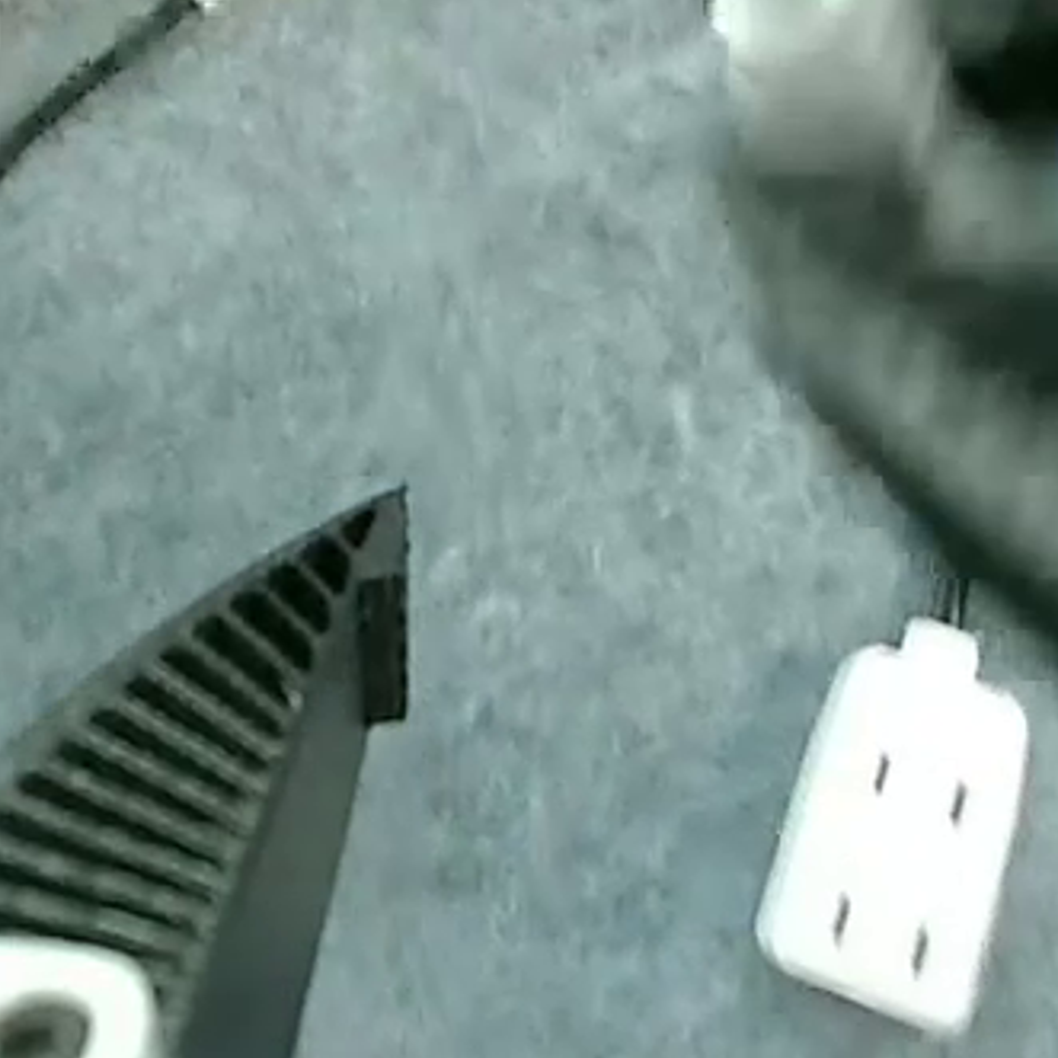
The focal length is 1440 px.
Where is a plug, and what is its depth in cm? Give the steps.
Pixel: (902, 816)
Edge pixels: (854, 1000), (961, 632)
Size in the image = √((961 − 854)² + (1000 − 632)²) = 383 px
Real size ≈ 5.7 cm
Distance from the camera = focal length × real size / size in the image = 1440 × 5.7 / 383 = 21.4 cm
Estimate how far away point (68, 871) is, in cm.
8.5
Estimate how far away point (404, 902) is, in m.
0.238
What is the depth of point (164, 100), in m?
0.285
